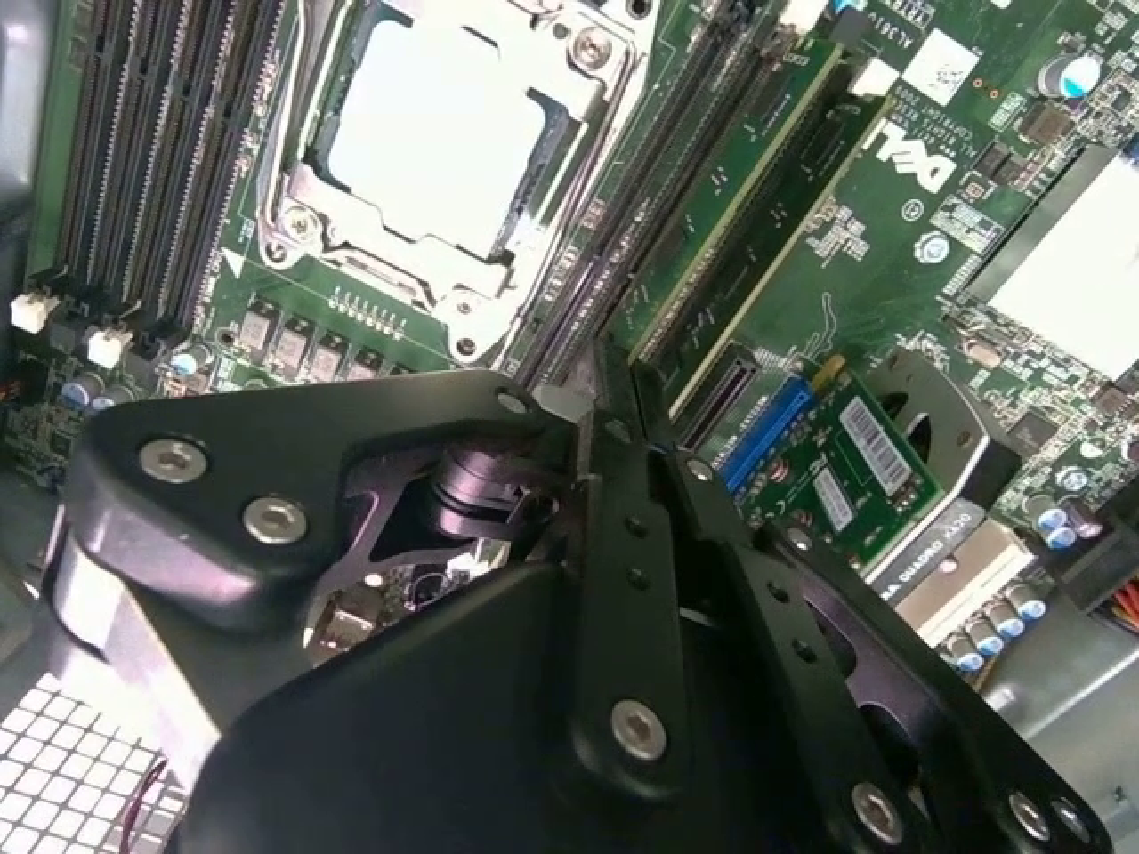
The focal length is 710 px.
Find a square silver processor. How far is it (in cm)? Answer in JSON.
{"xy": [468, 128], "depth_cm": 16.4}
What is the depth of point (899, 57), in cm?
15.7
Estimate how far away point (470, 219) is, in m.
0.175
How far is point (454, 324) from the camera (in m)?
0.193
